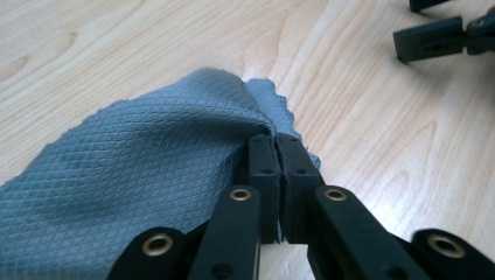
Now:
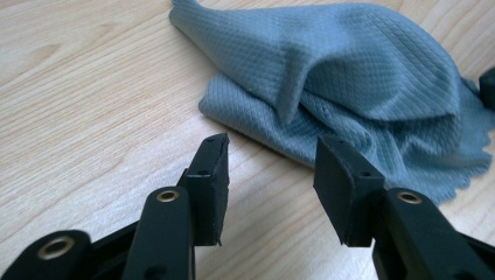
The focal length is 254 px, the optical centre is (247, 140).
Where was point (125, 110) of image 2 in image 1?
out of view
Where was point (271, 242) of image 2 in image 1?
out of view
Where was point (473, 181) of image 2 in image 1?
hidden
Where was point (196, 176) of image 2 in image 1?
on the gripper
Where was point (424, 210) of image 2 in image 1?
on the gripper
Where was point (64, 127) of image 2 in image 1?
out of view
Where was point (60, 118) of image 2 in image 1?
out of view
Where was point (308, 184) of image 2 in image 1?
hidden
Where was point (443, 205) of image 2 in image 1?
hidden
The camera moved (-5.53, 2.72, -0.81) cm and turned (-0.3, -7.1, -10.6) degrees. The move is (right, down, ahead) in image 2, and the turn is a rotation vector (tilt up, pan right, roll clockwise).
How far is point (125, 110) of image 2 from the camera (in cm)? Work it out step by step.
Match in image 1: out of view, so can't triangulate
Depth by eye ≈ 14.2 cm
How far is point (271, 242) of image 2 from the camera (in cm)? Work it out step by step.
Match in image 1: out of view, so can't triangulate
Depth by eye ≈ 11.6 cm
